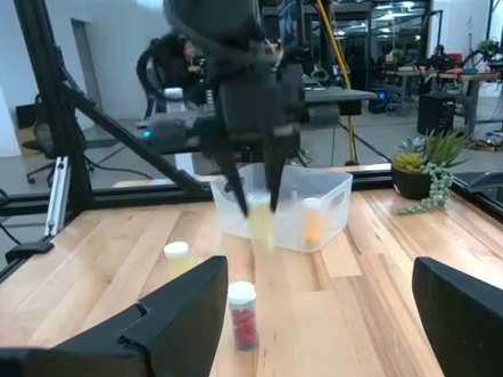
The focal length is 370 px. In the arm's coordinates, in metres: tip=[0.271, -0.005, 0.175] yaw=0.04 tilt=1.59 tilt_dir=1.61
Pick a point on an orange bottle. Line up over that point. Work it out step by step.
Orange bottle: pixel (311, 222)
Spot straight below the gripper: below the picture
Offset right in the picture ≈ 0.014 m
Offset up in the picture ≈ 0.373 m
Picture right, in the arm's axes = (cos(yaw), sin(yaw)) = (cos(0.04), sin(0.04)) = (0.999, 0.040)
Picture up, in the arm's axes = (-sin(yaw), cos(yaw)) = (-0.040, 0.999)
Move = offset right · picture right + offset up · picture up = 0.014 · (0.999, 0.040) + 0.373 · (-0.040, 0.999) = (-0.001, 0.373) m
Goal = tip + move = (0.271, -0.005) + (-0.001, 0.373) = (0.270, 0.368) m
Length of the move = √((-0.001)² + 0.373²) = 0.373 m
Lined up already (within 0.02 m)? 0.373 ≥ 0.02, so no
